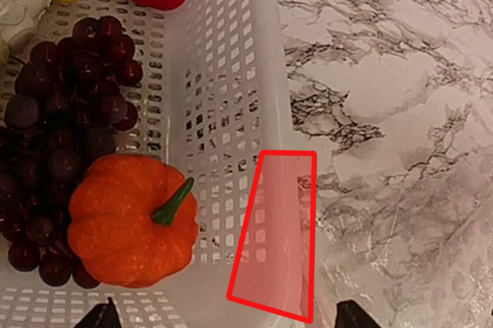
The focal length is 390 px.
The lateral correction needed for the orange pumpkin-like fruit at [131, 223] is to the left.
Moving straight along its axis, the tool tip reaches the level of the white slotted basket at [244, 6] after 195 mm.
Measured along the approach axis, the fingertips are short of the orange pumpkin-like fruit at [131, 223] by 91 mm.
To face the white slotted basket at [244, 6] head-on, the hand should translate 13 mm right and 50 mm up.
